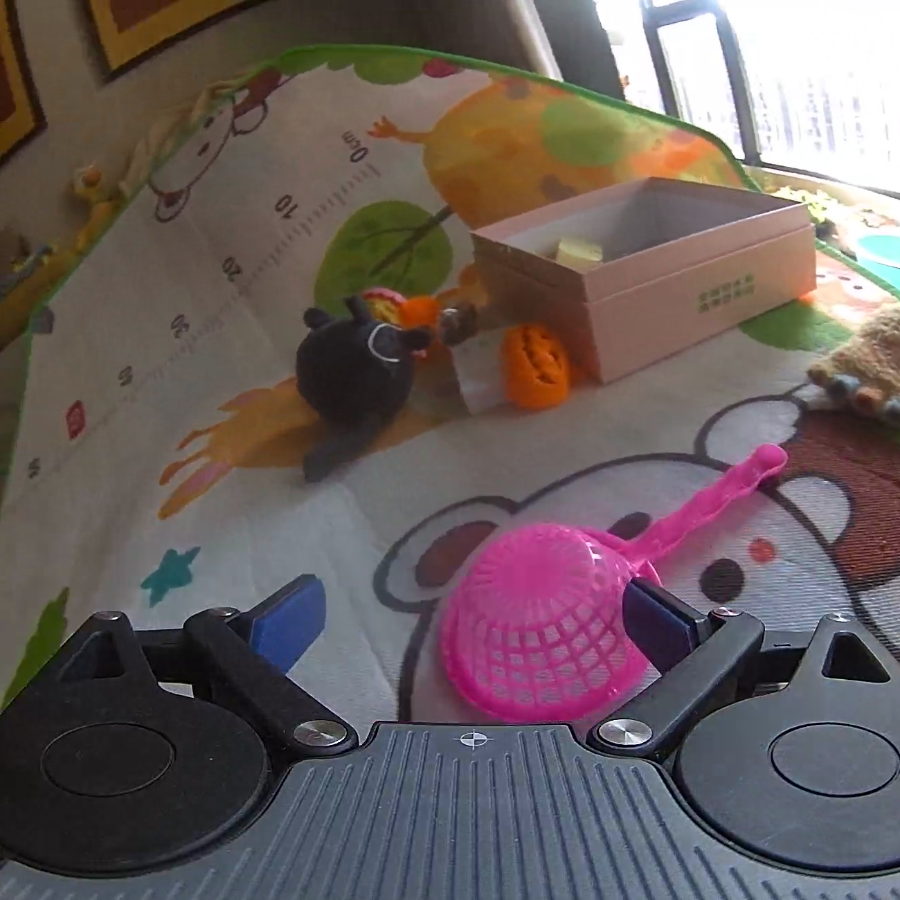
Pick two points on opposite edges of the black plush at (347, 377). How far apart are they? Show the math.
Real span ≈ 10.7 cm
Edges: (306, 480), (372, 316)
Apparent span = √((372 - 306)² + (480 - 316)²) = 177 px
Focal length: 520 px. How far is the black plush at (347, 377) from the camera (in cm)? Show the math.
Depth = focal length × real span / apparent span = 520 × 10.7 / 177 = 31.4 cm
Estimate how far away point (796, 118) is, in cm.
180.9
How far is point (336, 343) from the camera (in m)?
0.303
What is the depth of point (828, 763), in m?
0.044
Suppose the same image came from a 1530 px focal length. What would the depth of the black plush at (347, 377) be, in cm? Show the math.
Depth = focal length × real span / apparent span = 1530 × 10.7 / 177 = 92.5 cm
